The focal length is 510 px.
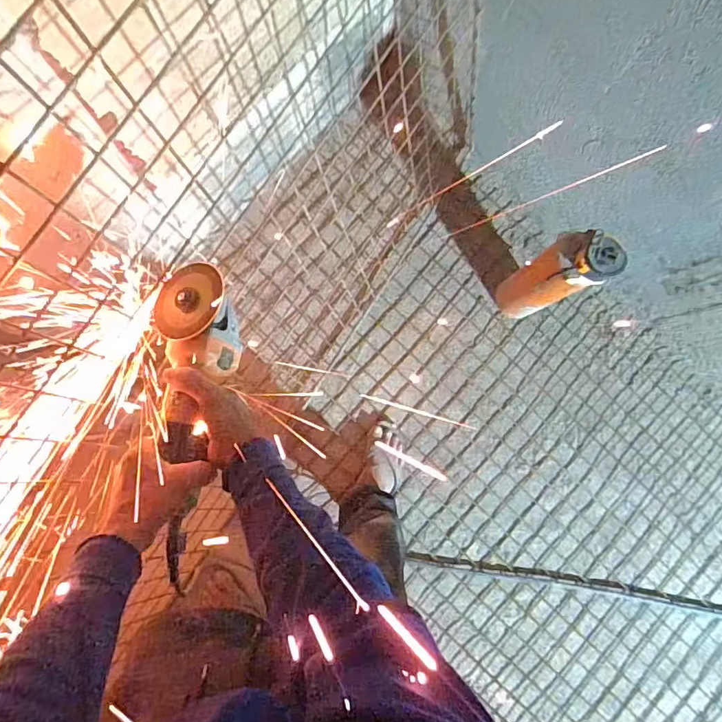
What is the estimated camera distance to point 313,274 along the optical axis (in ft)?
4.222

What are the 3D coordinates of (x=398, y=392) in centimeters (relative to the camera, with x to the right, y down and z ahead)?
(9.5, 7.9, 128.4)

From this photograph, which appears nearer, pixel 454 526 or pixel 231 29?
pixel 231 29

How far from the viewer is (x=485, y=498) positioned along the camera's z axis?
1.283 meters

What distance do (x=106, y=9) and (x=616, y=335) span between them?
1260 millimetres

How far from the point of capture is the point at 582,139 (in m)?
1.052

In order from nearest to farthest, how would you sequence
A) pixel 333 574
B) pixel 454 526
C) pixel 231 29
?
pixel 333 574, pixel 231 29, pixel 454 526

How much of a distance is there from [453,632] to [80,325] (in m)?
1.119

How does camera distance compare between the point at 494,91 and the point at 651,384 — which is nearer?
the point at 494,91

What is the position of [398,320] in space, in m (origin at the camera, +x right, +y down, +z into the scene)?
(0.097, -0.104, 1.306)

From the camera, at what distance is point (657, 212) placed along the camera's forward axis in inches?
41.17

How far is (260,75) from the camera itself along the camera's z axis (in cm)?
93.0

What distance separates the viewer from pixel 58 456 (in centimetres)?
58.5

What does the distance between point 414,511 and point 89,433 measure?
2.838 ft

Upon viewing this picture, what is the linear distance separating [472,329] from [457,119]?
0.498 metres

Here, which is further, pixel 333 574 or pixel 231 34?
pixel 231 34

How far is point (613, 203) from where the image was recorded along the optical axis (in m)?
1.125

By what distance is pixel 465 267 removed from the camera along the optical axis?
1317mm

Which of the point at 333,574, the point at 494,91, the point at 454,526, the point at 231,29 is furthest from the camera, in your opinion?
the point at 454,526

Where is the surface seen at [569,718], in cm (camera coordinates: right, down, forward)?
(51.3, 88.3, 124.6)

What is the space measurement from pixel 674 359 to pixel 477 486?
60.8cm

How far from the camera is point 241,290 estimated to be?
1.280 meters

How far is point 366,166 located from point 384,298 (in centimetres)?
33.7
